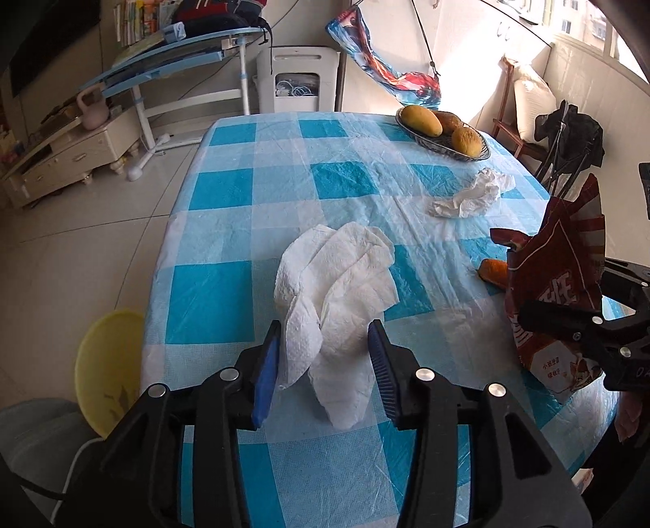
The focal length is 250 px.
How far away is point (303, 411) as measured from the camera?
108 millimetres

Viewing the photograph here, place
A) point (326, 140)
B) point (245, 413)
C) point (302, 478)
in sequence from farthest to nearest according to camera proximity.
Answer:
point (326, 140)
point (302, 478)
point (245, 413)

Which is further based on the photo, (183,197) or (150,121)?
(150,121)

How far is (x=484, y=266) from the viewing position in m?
0.165

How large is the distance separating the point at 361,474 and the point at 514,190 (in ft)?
1.154

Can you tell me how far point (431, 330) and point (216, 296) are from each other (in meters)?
0.133

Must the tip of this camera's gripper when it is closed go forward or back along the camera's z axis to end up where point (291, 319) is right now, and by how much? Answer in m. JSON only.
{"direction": "back", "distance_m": 0.022}

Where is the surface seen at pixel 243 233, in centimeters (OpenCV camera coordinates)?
(-5.8, -2.2, 17.4)

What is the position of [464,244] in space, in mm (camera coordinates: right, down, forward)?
(118, -16, 185)

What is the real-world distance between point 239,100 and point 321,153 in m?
1.248

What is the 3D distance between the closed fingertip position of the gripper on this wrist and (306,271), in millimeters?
32

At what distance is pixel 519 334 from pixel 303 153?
249mm

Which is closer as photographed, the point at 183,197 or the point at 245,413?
the point at 245,413

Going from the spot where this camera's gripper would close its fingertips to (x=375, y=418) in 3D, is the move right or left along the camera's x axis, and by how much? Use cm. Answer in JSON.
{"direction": "right", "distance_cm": 2.6}

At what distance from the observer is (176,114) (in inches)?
43.54

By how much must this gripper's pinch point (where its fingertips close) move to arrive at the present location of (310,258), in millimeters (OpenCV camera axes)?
(-7, -38, 8)

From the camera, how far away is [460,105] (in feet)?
3.194

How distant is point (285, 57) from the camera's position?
0.788 m

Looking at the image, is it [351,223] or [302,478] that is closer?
[302,478]

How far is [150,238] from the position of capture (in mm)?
712

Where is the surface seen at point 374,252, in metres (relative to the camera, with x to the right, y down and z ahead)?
(0.030, -0.006, 0.147)

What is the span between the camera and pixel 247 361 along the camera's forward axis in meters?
0.085

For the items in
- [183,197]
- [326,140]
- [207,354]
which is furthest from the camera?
[326,140]

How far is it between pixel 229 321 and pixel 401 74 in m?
1.197

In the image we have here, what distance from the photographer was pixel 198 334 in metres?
0.126

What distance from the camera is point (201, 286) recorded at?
145 millimetres

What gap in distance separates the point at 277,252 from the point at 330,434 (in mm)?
117
